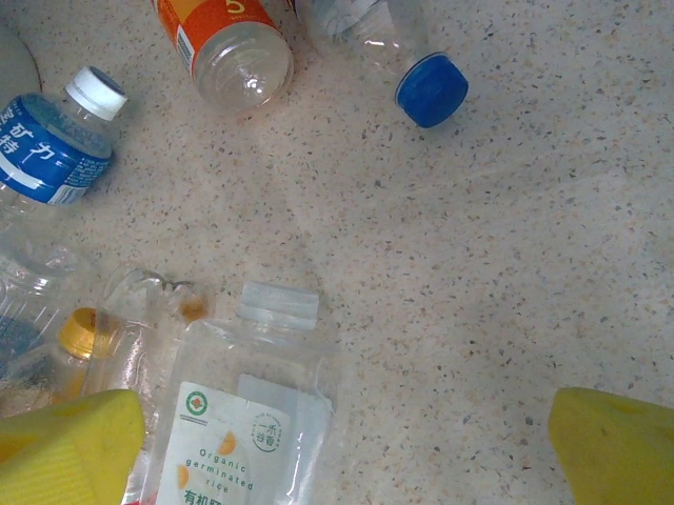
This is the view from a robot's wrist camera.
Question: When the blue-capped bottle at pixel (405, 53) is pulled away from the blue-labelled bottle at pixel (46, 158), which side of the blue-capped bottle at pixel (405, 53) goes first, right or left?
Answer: right

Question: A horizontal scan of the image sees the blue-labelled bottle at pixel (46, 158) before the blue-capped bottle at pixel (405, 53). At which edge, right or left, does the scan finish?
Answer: right

